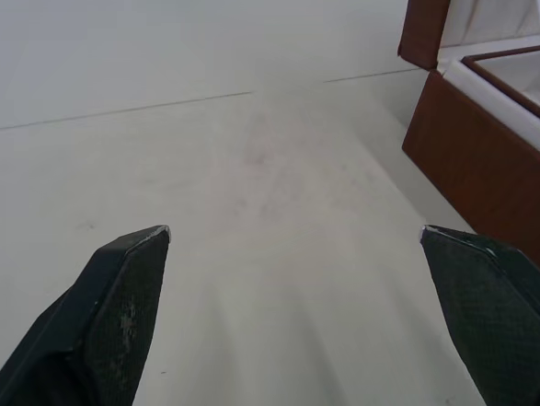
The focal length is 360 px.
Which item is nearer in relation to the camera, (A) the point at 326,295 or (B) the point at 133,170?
(A) the point at 326,295

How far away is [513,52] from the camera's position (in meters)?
0.19

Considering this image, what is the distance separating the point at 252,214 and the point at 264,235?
0.01 m

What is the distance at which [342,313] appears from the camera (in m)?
0.15

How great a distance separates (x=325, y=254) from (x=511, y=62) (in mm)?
145

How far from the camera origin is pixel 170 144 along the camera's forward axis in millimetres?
227

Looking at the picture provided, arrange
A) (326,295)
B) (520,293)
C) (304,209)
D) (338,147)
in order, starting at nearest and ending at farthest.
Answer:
(520,293) → (326,295) → (304,209) → (338,147)

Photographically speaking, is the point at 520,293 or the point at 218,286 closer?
the point at 520,293

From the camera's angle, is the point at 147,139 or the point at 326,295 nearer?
the point at 326,295

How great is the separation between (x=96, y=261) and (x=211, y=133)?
174mm

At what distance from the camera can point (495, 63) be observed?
0.19 m

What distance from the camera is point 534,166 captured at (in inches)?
5.64

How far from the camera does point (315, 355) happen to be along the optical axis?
0.451 ft

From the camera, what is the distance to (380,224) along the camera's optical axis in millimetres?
186

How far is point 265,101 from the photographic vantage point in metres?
0.26

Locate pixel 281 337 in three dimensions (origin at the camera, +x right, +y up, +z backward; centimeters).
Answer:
(0.5, -5.3, -14.2)

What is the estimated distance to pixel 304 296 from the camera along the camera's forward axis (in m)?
0.15

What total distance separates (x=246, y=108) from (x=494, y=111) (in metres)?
0.15

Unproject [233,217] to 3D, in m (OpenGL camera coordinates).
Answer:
(-0.019, -0.007, -0.185)

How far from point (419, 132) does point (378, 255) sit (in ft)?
0.26

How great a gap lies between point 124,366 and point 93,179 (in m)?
0.16

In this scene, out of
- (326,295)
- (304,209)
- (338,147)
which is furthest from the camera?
(338,147)

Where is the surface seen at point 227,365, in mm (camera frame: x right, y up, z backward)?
(-16, -60, -134)
